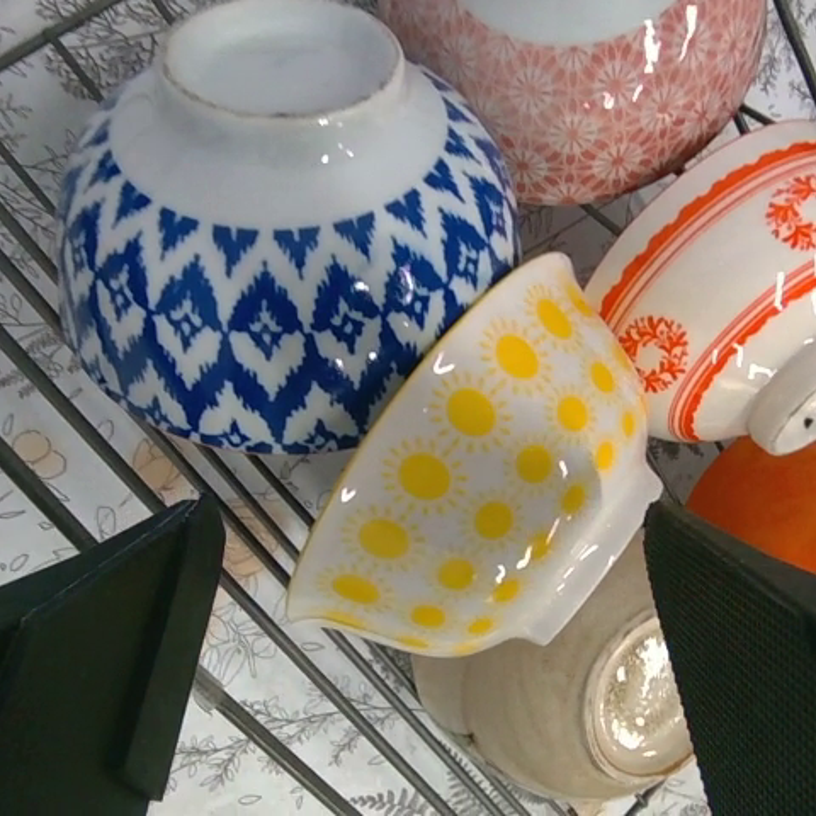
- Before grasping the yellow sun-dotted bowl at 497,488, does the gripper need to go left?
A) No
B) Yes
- A
